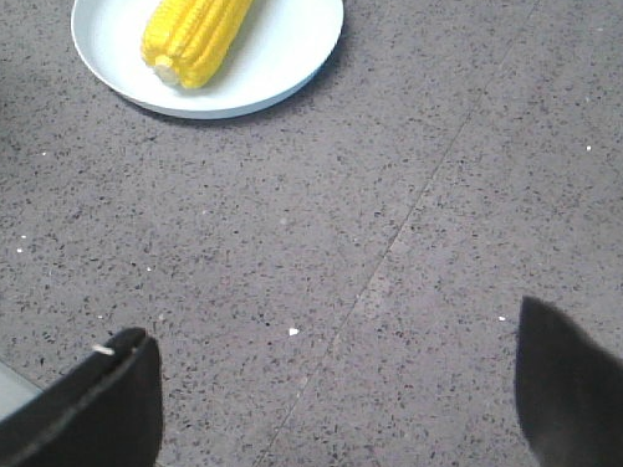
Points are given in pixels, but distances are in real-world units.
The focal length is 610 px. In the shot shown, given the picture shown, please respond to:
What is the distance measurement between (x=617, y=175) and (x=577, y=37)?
0.403ft

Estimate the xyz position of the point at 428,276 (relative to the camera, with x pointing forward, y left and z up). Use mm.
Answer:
(345, -66, -24)

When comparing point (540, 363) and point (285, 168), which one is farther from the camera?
point (285, 168)

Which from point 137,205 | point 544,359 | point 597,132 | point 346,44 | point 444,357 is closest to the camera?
point 544,359

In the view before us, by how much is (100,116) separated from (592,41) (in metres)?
0.351

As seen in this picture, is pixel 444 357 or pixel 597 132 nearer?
pixel 444 357

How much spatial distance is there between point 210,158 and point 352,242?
0.105m

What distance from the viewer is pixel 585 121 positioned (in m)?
0.402

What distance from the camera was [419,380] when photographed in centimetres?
31.7

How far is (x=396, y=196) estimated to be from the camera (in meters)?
0.371

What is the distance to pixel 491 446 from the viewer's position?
0.302m

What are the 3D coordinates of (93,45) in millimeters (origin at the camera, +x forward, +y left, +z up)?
(417, 148, 128)

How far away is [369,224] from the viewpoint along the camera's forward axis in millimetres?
361

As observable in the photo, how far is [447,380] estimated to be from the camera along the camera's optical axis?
0.317m

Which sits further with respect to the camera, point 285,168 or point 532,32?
point 532,32

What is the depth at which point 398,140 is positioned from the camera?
0.392 meters

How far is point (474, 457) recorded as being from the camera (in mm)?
299

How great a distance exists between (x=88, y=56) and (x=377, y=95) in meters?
0.192

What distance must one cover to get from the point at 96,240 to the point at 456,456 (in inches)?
8.84

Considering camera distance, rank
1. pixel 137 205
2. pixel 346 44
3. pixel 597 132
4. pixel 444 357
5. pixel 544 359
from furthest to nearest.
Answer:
pixel 346 44
pixel 597 132
pixel 137 205
pixel 444 357
pixel 544 359

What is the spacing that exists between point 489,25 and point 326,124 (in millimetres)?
155

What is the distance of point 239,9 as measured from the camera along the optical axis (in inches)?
15.84

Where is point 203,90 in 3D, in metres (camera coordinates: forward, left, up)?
(0.405, 0.072, 0.095)
